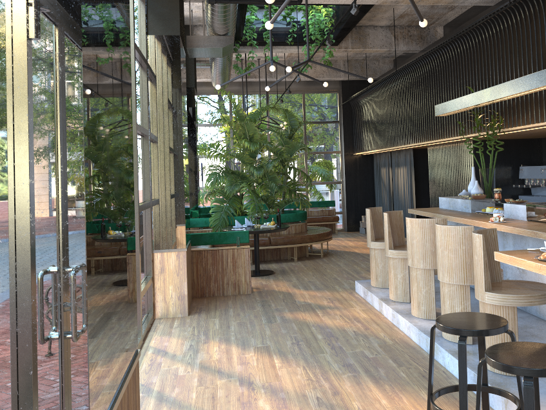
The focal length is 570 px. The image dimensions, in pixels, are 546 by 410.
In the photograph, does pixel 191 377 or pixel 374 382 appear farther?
pixel 191 377

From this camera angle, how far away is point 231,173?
1139 centimetres

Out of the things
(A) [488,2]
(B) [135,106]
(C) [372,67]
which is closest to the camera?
(B) [135,106]

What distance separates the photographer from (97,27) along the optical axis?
80.6 inches

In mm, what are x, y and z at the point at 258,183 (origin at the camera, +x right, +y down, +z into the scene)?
(-290, -442, 11449)

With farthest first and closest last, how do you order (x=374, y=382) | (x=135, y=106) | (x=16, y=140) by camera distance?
(x=135, y=106)
(x=374, y=382)
(x=16, y=140)

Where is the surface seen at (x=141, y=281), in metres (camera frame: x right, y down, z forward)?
(-1.38, 0.80, 6.28)

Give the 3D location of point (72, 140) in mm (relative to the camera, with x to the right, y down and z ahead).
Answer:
(-624, -203, 1824)

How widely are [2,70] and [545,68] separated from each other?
579 centimetres

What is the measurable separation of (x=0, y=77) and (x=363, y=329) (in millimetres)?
4735

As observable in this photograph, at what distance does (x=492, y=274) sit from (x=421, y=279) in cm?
127

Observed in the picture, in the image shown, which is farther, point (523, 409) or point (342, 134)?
point (342, 134)

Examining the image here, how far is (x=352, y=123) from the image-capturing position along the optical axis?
15.0 meters

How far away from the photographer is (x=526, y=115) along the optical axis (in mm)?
6428

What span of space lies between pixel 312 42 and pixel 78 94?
9187 millimetres

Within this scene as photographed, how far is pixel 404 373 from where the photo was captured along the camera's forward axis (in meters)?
4.58

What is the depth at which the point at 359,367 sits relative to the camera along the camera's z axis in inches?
188

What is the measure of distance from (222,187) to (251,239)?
146 centimetres

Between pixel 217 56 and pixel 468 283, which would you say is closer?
pixel 468 283

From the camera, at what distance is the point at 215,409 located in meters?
4.12

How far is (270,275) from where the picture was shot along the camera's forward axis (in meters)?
9.25

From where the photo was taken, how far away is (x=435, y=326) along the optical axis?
11.4 feet

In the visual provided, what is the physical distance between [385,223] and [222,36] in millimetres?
3400
